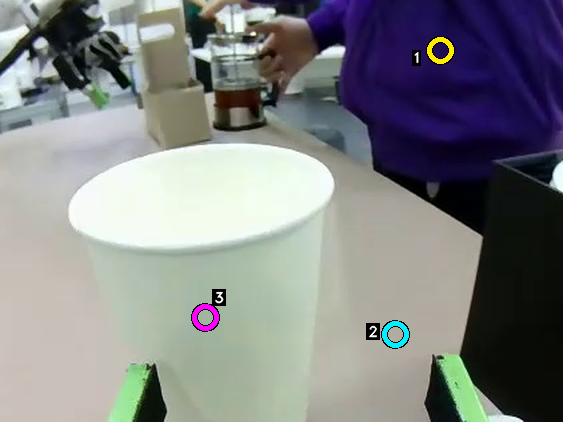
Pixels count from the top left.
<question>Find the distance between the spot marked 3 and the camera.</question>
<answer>roughly 0.134 m</answer>
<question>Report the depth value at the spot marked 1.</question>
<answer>roughly 0.557 m</answer>
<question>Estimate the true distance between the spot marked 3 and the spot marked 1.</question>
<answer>roughly 0.529 m</answer>
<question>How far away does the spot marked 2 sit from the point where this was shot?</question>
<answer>roughly 0.329 m</answer>
